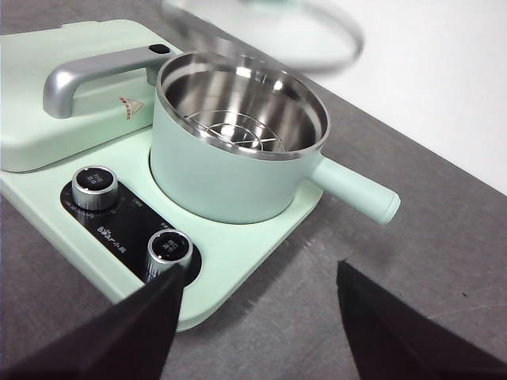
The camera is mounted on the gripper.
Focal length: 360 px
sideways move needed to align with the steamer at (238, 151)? Maybe 0.6in left.
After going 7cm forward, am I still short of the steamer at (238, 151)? yes
